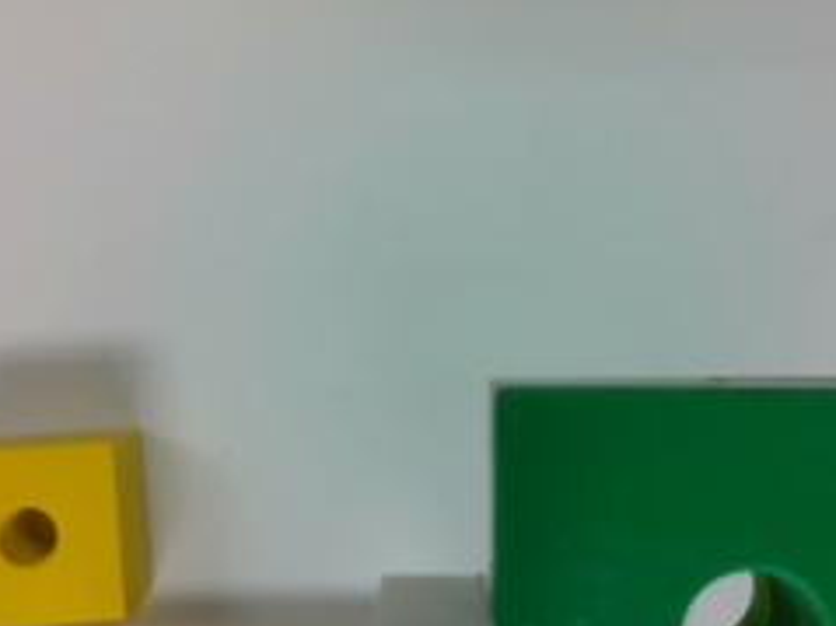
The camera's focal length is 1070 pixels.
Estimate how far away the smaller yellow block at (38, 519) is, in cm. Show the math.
Real size ≈ 5.0 cm
Endpoints: (33, 440), (47, 625)
Size in pixels = √((47 - 33)² + (625 - 440)²) = 186 px
Distance from the camera = focal length · real size / size in pixels = 1070 · 5.0 / 186 = 28.8 cm
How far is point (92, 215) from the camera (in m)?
0.300
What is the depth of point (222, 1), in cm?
29.7
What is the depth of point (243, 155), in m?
0.301
